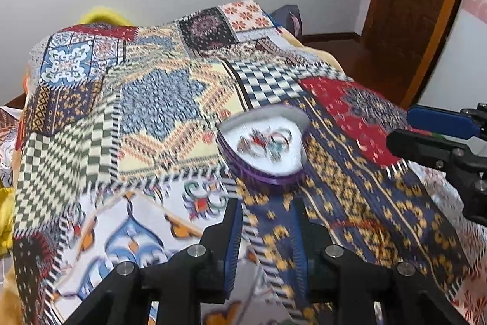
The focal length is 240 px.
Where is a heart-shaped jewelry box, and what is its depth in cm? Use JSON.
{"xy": [267, 132], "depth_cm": 25.5}
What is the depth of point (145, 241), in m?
0.159
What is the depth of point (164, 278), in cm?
6.3
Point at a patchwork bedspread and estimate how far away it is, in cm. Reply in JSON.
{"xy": [122, 174], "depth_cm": 21.4}
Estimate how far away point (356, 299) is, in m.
0.054
